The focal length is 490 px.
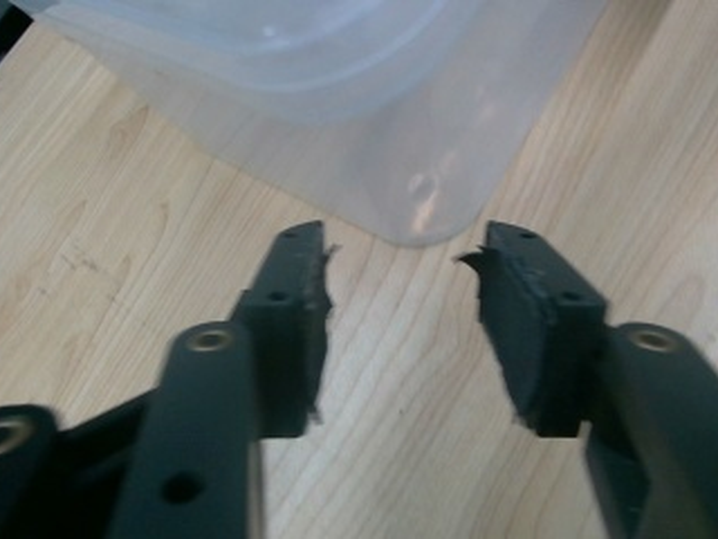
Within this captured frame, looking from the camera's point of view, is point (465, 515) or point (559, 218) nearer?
point (465, 515)

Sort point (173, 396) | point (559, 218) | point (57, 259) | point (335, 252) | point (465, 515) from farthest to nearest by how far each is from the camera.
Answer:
point (57, 259) → point (335, 252) → point (559, 218) → point (465, 515) → point (173, 396)

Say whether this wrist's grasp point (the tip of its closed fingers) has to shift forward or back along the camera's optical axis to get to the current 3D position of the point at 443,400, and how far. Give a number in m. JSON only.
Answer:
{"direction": "forward", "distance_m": 0.059}

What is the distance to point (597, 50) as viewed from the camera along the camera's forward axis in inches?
7.81

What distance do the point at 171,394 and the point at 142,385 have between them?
0.174 meters

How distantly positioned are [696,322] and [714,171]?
0.055 metres

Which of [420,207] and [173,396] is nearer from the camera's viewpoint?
[173,396]

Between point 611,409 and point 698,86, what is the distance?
0.547ft

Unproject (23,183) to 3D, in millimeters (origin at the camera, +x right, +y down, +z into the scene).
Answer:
(-211, -54, 308)

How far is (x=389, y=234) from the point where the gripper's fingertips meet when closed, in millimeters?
90

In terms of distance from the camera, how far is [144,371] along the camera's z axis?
8.68 inches

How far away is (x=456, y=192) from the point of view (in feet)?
0.625

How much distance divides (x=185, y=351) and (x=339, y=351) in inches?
4.75

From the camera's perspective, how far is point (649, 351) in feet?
0.228

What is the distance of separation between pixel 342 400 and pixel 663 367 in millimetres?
132

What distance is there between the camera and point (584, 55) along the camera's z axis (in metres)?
0.200

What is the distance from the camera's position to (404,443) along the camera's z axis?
0.557 ft

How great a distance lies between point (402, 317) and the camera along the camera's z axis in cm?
18.7

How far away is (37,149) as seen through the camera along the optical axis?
0.317 meters

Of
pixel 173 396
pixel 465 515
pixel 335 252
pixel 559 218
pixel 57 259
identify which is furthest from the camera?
pixel 57 259

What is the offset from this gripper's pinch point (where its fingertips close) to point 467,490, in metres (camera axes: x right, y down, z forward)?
(0.023, 0.070, 0.046)

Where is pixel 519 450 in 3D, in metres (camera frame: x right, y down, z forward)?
(0.052, 0.059, 0.156)

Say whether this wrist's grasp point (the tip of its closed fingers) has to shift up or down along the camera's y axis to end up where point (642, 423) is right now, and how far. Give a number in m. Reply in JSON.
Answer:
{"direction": "down", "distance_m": 0.017}

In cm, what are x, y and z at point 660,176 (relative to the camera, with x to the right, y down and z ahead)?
(10.8, -3.3, 17.1)

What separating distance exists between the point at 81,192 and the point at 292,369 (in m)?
0.260

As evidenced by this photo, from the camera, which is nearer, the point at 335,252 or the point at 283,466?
the point at 283,466

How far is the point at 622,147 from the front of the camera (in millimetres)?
180
